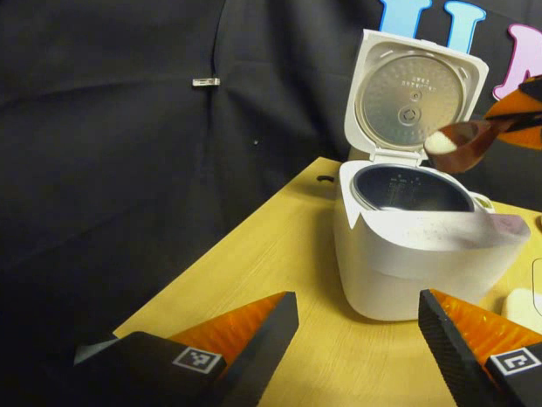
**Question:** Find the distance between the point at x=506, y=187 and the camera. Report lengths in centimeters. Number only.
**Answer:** 64.1

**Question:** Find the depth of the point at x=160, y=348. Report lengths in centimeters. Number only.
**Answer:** 8.7

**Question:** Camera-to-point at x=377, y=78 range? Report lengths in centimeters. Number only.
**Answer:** 38.7

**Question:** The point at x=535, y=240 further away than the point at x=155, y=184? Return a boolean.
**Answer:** False

